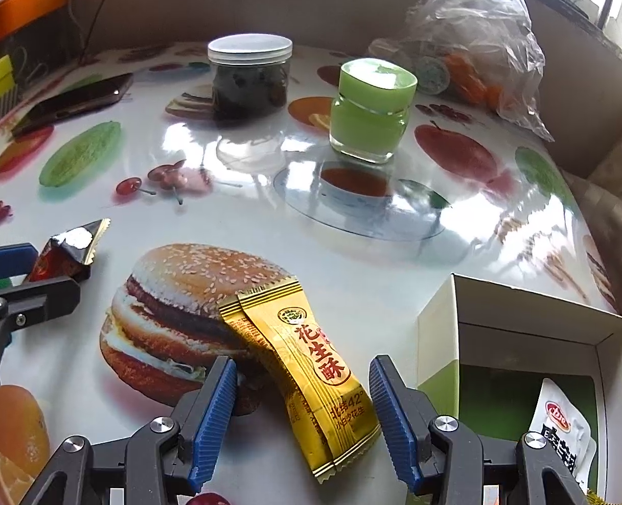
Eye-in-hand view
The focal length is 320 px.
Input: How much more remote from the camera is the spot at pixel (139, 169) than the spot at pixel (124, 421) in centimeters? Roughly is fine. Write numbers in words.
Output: nine centimetres
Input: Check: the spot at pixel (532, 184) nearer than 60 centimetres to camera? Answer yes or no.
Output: yes
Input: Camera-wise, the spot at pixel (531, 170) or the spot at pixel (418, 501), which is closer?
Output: the spot at pixel (418, 501)
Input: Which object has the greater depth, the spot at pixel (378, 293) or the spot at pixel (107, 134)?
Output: the spot at pixel (107, 134)
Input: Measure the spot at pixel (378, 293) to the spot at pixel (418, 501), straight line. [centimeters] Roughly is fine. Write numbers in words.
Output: ten centimetres
